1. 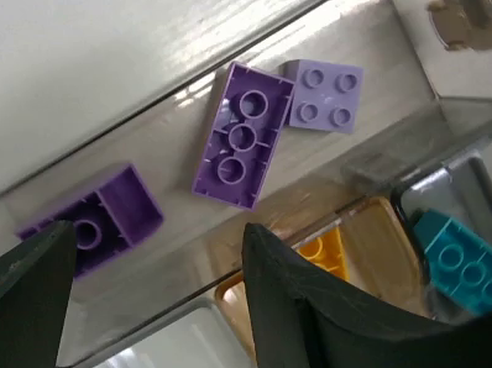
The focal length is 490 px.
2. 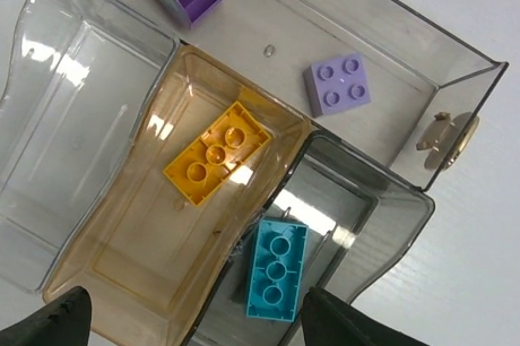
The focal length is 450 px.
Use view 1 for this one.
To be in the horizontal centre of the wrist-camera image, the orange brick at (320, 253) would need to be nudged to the left.
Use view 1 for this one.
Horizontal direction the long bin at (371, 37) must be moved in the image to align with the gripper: left.
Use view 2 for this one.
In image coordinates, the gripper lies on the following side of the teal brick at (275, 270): left.
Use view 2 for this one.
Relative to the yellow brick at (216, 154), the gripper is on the left.
